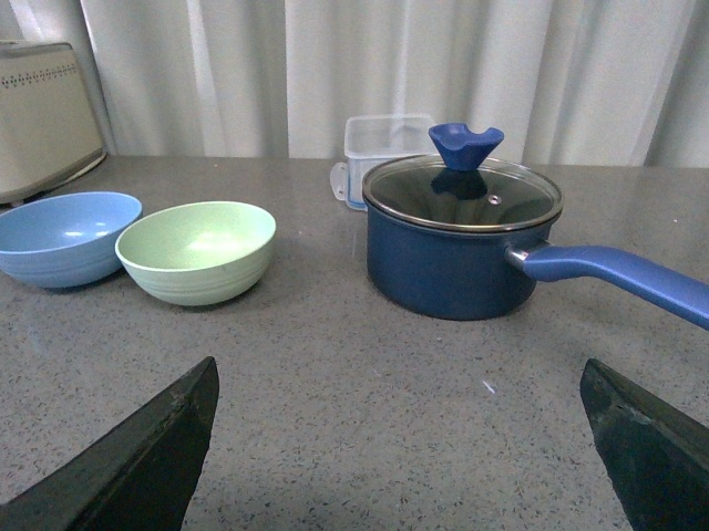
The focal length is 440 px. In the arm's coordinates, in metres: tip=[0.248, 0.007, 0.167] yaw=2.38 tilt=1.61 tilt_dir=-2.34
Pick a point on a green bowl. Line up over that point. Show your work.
Green bowl: at (197, 253)
Spot straight below the gripper: below the picture
Offset right in the picture ≈ -0.171 m
Offset up in the picture ≈ 0.321 m
Picture right, in the arm's axes = (cos(yaw), sin(yaw)) = (cos(2.38), sin(2.38)) = (-0.724, 0.690)
Picture up, in the arm's axes = (-sin(yaw), cos(yaw)) = (-0.690, -0.724)
Move = offset right × picture right + offset up × picture up = -0.171 × (-0.724, 0.690) + 0.321 × (-0.690, -0.724) = (-0.098, -0.350) m
Target = tip + move = (0.248, 0.007) + (-0.098, -0.350) = (0.150, -0.343) m
Length of the move = √((-0.098)² + (-0.350)²) = 0.363 m
Lined up before moving (within 0.02 m)? 0.363 ≥ 0.02, so no
